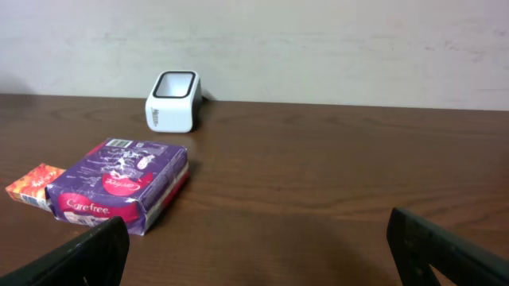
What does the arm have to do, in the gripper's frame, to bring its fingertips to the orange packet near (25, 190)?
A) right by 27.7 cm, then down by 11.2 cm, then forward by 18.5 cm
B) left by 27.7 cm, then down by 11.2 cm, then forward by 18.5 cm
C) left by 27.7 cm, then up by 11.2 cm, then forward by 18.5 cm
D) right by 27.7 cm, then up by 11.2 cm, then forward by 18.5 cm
B) left by 27.7 cm, then down by 11.2 cm, then forward by 18.5 cm
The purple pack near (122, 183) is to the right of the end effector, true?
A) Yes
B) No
B) No
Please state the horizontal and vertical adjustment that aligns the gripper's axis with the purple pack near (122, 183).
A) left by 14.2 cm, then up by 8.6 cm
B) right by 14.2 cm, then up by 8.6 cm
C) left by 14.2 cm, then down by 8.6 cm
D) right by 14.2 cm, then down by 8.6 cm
C) left by 14.2 cm, then down by 8.6 cm
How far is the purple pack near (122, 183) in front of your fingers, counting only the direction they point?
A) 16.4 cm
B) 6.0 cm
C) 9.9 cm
A) 16.4 cm
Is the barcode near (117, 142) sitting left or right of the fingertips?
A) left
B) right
A) left
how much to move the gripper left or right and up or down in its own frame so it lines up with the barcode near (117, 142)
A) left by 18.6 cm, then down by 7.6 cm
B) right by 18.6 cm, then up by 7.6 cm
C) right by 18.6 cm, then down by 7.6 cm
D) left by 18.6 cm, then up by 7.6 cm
A) left by 18.6 cm, then down by 7.6 cm
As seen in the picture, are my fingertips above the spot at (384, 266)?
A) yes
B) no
A) yes
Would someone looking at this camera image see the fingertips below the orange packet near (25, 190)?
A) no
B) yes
B) yes
